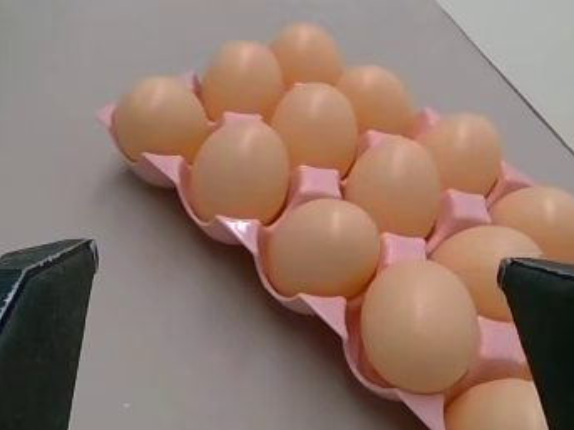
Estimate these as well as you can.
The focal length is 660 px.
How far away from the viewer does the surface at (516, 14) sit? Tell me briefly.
The surface at (516, 14) sits about 51.3 cm away.

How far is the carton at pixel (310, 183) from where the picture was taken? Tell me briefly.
Approximately 27.1 cm.

